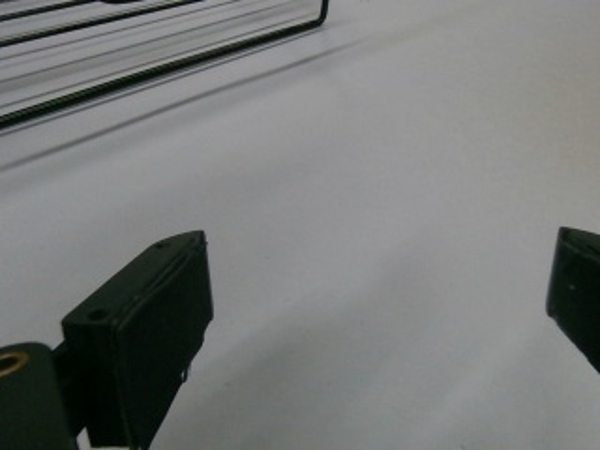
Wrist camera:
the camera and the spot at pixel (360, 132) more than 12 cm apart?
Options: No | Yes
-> Yes
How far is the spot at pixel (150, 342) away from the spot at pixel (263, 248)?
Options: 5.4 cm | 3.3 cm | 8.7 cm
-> 8.7 cm
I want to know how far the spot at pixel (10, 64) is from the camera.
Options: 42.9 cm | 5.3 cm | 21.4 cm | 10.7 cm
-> 21.4 cm
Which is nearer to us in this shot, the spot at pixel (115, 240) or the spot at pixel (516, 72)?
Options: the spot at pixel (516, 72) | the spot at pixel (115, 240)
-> the spot at pixel (115, 240)
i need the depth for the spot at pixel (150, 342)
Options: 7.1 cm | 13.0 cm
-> 7.1 cm
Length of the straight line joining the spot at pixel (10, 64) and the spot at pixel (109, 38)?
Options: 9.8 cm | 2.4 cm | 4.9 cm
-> 4.9 cm
